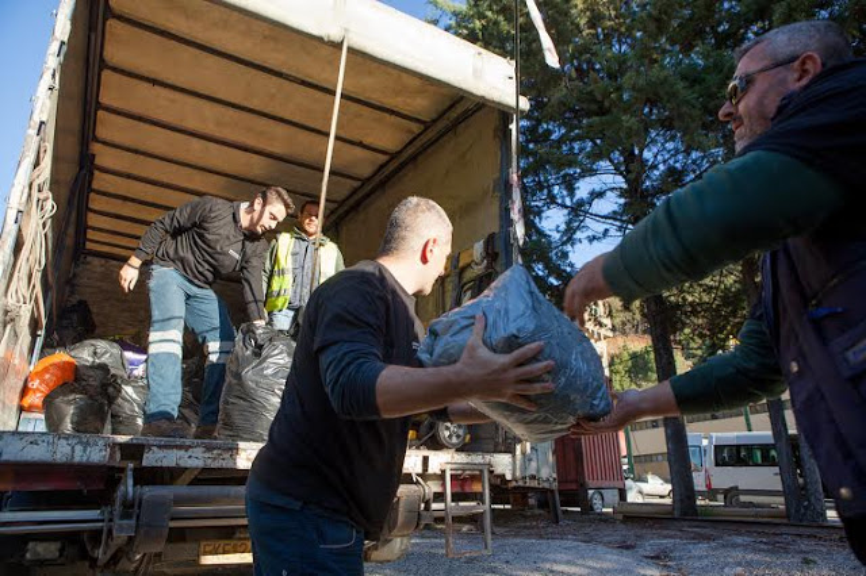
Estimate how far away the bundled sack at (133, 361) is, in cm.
491.8
